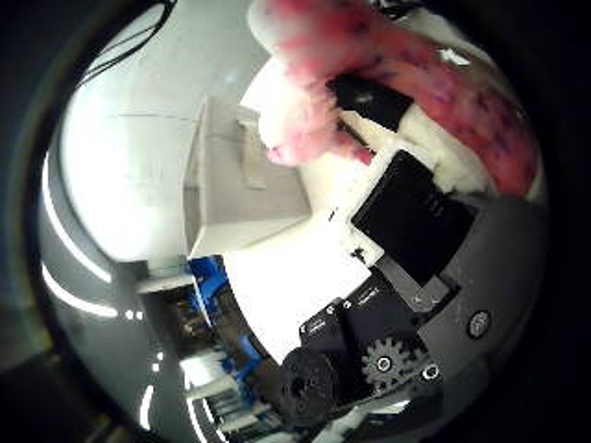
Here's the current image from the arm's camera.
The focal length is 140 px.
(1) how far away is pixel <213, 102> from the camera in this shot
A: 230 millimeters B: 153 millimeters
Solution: B: 153 millimeters
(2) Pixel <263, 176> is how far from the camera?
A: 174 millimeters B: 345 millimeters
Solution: A: 174 millimeters
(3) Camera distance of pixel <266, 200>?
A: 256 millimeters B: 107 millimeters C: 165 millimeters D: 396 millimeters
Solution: C: 165 millimeters
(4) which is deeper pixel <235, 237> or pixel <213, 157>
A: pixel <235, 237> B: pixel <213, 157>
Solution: A: pixel <235, 237>
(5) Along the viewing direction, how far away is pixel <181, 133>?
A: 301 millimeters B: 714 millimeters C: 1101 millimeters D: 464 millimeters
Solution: C: 1101 millimeters
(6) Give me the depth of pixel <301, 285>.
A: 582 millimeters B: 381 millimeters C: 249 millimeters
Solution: C: 249 millimeters
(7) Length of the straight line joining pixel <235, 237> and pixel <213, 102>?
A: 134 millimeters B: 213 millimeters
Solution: B: 213 millimeters
